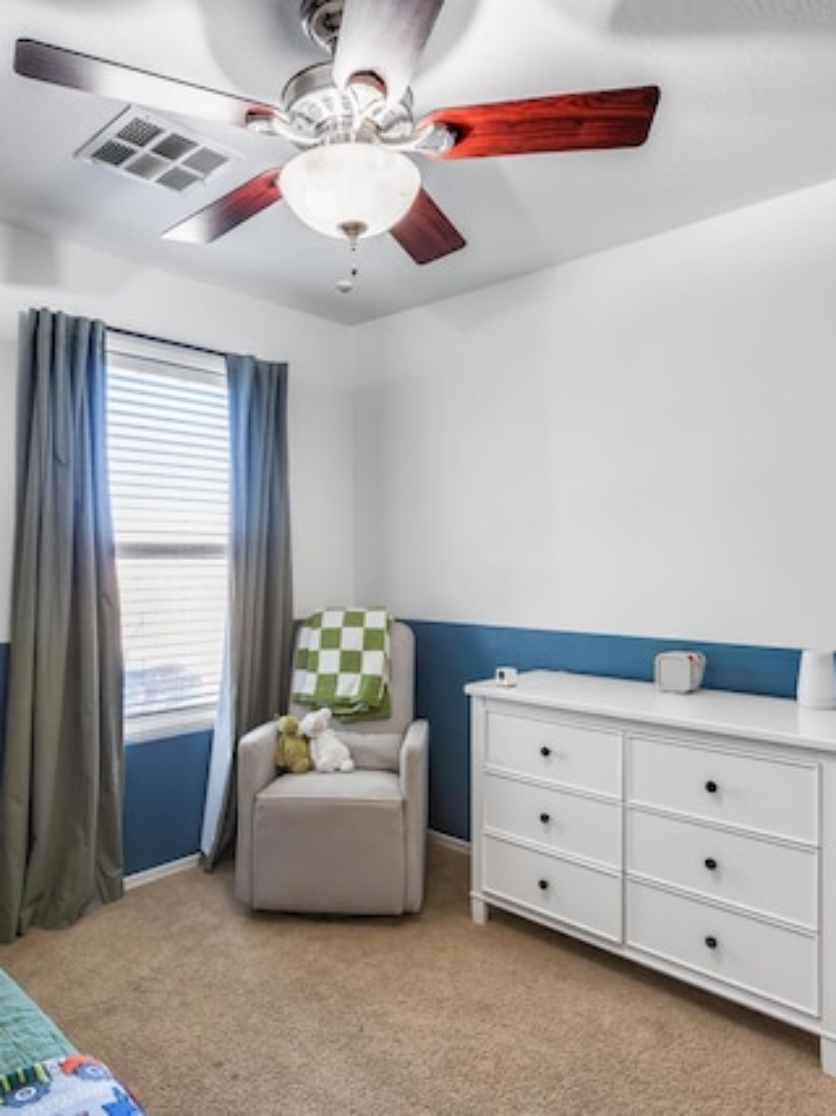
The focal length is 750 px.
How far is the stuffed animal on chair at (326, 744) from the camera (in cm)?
300.0
